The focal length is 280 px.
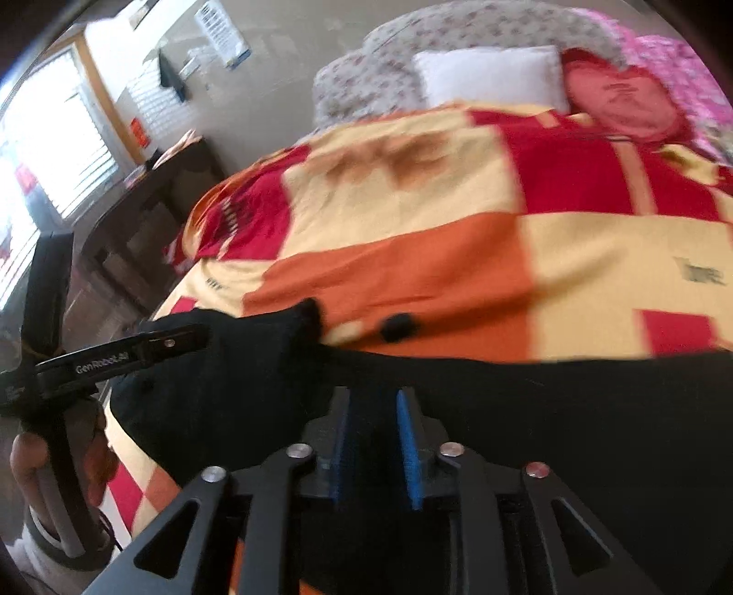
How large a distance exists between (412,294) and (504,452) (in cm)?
12.0

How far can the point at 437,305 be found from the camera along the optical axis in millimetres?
174

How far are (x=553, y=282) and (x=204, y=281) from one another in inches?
15.43

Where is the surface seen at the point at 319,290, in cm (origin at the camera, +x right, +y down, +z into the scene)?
(-4.1, -2.9, 23.3)

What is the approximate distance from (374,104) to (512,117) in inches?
22.60

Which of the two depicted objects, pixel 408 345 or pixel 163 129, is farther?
pixel 163 129

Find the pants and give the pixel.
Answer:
(238, 366)

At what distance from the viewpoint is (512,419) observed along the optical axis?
11.8 cm

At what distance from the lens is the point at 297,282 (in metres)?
0.244

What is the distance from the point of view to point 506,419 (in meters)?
0.119

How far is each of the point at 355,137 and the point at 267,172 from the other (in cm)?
14.4

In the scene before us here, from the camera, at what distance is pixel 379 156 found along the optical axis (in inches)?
9.93

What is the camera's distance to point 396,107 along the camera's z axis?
0.652 m

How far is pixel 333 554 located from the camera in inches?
3.86

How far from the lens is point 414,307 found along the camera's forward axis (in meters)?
0.180

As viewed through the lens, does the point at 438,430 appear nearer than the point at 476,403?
Yes

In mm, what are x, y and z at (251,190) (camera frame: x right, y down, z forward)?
(-170, -196, 355)

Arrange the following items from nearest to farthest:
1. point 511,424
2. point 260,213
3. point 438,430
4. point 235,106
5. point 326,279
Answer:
point 438,430
point 511,424
point 326,279
point 260,213
point 235,106
